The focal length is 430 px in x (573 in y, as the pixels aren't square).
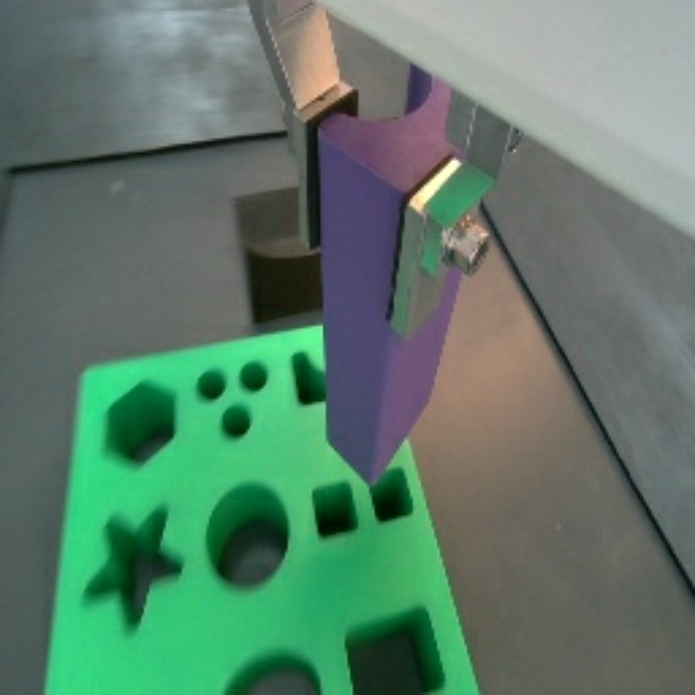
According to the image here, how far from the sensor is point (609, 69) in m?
0.058

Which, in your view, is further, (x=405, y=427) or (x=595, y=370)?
(x=595, y=370)

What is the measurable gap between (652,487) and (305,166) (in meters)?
0.366

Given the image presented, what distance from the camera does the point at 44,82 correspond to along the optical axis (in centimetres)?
58.1

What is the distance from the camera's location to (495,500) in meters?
0.345

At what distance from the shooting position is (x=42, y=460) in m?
0.335

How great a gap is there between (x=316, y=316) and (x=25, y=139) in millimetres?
414

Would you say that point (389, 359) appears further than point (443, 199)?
Yes

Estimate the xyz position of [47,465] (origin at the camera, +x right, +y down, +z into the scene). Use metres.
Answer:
(-0.231, 0.068, 0.333)

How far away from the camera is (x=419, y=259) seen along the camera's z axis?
0.376 ft

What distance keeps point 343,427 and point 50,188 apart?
461mm

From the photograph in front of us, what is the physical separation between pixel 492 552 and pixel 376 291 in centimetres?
24.8

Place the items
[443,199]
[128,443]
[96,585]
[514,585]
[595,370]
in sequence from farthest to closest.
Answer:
[595,370] > [128,443] > [514,585] > [96,585] > [443,199]

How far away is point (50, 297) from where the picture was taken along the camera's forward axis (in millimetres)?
412

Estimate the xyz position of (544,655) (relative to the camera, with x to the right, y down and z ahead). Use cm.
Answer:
(14.3, 16.0, 29.4)

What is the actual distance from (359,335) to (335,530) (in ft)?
0.613

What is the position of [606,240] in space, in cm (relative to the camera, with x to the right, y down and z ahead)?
(26.0, -8.1, 41.0)

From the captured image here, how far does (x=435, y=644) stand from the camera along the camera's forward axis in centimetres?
25.1

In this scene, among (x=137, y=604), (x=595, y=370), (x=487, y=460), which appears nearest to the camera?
(x=137, y=604)

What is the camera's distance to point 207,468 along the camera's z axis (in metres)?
0.290

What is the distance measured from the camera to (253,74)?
1.761 ft

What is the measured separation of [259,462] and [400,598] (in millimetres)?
114

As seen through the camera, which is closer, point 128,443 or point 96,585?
point 96,585
